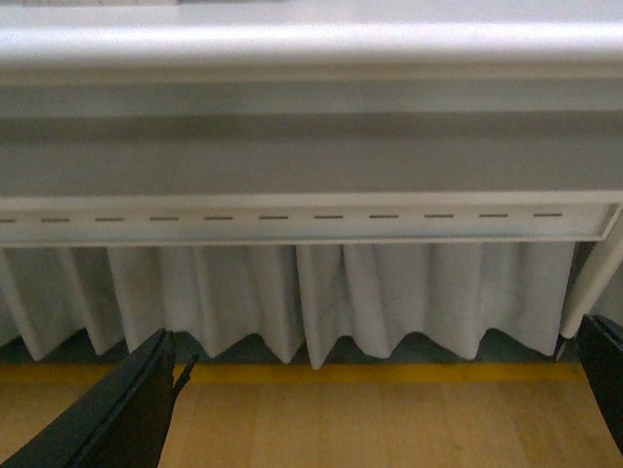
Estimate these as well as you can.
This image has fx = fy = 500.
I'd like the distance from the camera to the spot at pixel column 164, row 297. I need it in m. 0.979
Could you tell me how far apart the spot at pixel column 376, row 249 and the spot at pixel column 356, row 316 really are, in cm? 13.5
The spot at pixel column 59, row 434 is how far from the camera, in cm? 7.1
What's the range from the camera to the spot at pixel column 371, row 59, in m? 0.313
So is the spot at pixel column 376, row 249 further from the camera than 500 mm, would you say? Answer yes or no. Yes.
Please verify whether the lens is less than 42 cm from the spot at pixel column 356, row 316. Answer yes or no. No.
